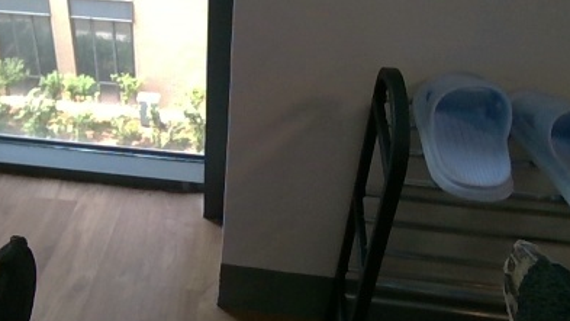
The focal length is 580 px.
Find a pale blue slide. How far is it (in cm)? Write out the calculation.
Location: (463, 114)
Endpoints: (421, 138), (508, 136)
Size in the image = √((508 - 421)² + (138 - 136)²) = 87 px
Actual size ≈ 8.5 cm
Depth = focal length · actual size / size in the image = 580 · 8.5 / 87 = 56.7 cm
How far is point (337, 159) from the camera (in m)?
0.740
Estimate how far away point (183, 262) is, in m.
1.077
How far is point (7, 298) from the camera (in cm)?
8.7
